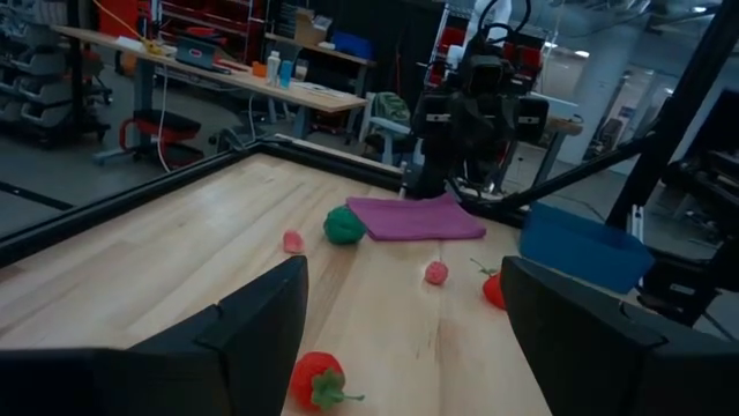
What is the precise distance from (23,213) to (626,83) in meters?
5.59

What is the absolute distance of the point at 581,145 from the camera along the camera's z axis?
4.65m

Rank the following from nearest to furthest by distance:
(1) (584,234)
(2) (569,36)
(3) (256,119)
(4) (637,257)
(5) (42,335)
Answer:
(5) (42,335) < (4) (637,257) < (1) (584,234) < (3) (256,119) < (2) (569,36)

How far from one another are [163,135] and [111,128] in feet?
2.33

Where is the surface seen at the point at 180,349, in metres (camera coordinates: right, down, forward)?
(-0.029, 0.021, 0.057)

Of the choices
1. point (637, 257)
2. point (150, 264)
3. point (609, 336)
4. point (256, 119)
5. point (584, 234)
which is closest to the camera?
point (609, 336)

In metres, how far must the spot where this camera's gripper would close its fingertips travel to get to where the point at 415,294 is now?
0.34

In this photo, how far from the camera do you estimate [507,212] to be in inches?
29.28

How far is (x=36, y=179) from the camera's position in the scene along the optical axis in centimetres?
207.5

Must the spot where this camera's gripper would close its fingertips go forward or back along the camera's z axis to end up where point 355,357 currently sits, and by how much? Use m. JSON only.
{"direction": "forward", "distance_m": 0.215}

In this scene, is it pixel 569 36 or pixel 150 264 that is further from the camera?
pixel 569 36

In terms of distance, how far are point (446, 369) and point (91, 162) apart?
9.431 feet

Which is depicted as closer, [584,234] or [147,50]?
[584,234]

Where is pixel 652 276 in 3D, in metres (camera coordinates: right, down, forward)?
(0.542, 0.125, 0.714)

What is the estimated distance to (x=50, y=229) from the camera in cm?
35.3

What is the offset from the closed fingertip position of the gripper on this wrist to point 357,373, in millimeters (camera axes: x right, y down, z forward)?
(-22, 115, 200)

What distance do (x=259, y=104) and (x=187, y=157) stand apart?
89.8 centimetres

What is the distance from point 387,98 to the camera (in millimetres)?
3422

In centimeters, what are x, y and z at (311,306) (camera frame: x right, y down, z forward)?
(-6.0, 9.4, 37.2)

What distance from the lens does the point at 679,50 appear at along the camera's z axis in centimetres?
427.1

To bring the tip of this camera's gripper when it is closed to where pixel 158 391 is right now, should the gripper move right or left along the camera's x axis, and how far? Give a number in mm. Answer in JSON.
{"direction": "left", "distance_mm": 35}

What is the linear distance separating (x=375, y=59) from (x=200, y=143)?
2.38 m

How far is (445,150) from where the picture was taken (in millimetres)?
710

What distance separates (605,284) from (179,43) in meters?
2.30

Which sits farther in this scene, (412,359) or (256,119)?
(256,119)

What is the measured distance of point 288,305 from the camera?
0.09 m

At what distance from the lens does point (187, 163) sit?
271.5 cm
